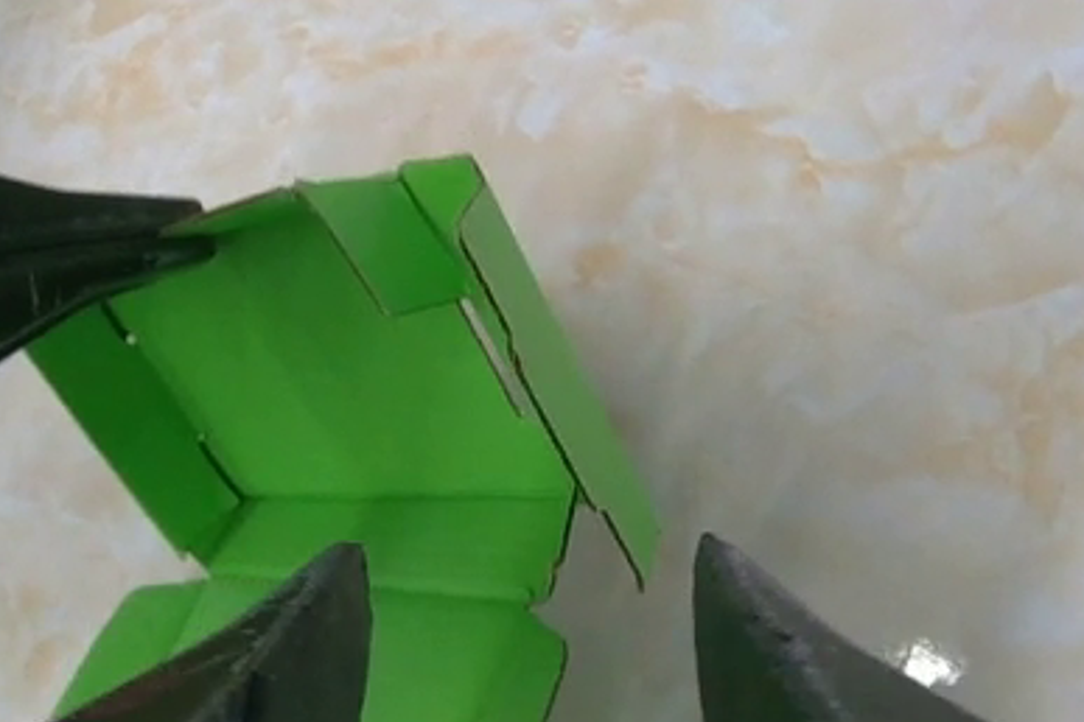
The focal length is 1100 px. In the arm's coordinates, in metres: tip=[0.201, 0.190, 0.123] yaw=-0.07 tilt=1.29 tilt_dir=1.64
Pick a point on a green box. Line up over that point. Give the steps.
Green box: pixel (365, 376)
Spot straight below the gripper: (765, 676)
Error right in the picture ≈ -0.071 m
Error up in the picture ≈ 0.063 m
Picture right, in the arm's axes = (cos(yaw), sin(yaw)) = (cos(-0.07), sin(-0.07)) = (0.998, -0.070)
Picture up, in the arm's axes = (-sin(yaw), cos(yaw)) = (0.070, 0.998)
Move = error right × picture right + error up × picture up = -0.071 × (0.998, -0.070) + 0.063 × (0.070, 0.998) = (-0.066, 0.068) m
New position = tip + move = (0.201, 0.190) + (-0.066, 0.068) = (0.135, 0.258) m
Distance to move = √((-0.066)² + 0.068²) = 0.095 m
Lined up to begin with (within 0.02 m)? 0.095 ≥ 0.02, so no
